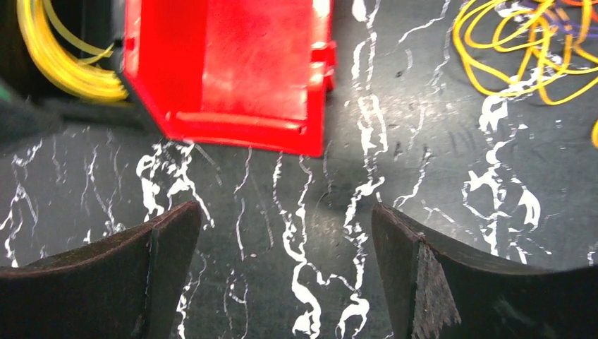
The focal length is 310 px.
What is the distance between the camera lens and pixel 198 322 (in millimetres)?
281

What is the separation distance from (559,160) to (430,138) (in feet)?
0.290

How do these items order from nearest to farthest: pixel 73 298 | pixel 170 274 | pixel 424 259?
pixel 73 298, pixel 424 259, pixel 170 274

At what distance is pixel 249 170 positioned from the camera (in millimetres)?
258

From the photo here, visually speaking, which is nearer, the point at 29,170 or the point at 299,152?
the point at 299,152

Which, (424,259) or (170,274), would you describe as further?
(170,274)

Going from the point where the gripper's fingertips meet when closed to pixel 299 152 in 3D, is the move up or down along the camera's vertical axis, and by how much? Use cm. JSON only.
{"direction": "up", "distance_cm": 3.2}

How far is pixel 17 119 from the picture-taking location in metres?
0.186

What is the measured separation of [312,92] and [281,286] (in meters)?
0.168

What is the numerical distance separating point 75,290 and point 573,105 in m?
0.286

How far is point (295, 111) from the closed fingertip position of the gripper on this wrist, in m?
0.113

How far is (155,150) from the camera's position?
0.897ft

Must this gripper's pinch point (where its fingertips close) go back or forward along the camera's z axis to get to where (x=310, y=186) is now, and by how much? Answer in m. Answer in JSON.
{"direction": "forward", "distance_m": 0.100}

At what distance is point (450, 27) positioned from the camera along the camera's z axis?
0.219 m

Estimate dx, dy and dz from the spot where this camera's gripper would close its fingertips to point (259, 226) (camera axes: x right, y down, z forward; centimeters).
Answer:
(-2.7, 2.8, 11.2)

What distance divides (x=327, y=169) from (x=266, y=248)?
8.6 centimetres

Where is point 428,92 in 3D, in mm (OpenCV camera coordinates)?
(96, -60, 226)

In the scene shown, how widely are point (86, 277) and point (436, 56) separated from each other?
0.787ft

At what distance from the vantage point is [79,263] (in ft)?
0.238

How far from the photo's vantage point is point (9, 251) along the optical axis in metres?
0.317

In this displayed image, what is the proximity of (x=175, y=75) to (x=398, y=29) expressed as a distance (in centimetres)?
16.6

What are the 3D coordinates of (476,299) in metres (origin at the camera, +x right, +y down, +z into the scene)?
(0.036, 0.026, 0.062)

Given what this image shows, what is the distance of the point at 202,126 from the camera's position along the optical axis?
8.44 inches

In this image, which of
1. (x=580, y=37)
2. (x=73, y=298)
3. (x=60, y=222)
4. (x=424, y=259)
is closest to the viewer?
(x=73, y=298)

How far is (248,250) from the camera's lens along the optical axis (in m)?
0.265

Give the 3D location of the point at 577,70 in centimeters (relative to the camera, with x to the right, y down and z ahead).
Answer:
(18.9, -7.0, 20.6)

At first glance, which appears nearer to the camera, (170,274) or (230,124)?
(170,274)
